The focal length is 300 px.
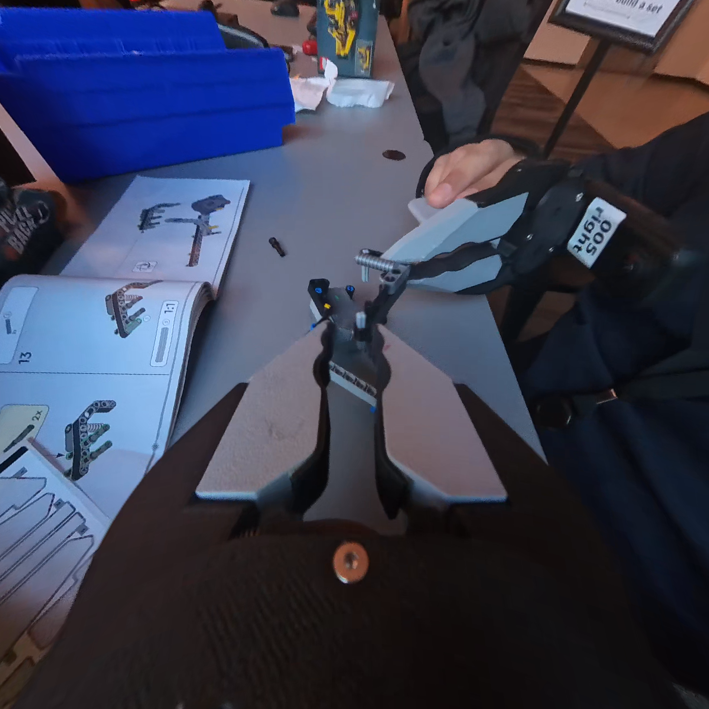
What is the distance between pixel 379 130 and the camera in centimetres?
49.7

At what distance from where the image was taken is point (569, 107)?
0.77 metres

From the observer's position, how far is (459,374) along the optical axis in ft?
0.74

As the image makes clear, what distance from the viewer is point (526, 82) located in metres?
3.81

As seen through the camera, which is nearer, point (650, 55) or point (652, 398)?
point (652, 398)

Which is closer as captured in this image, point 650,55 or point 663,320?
point 663,320

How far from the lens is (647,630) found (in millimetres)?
221

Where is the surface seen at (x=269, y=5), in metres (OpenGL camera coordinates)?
(-0.320, 1.316, -1.122)

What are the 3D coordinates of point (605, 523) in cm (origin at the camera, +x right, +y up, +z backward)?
(18.9, -12.7, -22.5)

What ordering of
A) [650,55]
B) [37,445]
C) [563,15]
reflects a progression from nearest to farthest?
1. [37,445]
2. [650,55]
3. [563,15]

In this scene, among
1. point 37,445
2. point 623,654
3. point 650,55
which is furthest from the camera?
point 650,55

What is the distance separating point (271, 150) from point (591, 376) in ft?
1.53

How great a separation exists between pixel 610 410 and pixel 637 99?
5532 millimetres

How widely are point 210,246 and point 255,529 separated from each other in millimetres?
283

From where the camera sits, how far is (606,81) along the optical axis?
3.73 meters

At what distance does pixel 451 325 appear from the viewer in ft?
0.84

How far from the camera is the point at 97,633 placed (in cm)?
4.5

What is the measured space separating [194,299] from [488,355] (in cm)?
22.4

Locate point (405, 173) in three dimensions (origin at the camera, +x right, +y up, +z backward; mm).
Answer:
(70, 250, -412)

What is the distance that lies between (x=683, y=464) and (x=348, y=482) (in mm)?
206

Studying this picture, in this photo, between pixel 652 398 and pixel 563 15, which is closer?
pixel 652 398

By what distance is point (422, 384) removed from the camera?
0.09 metres

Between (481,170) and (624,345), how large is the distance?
182mm
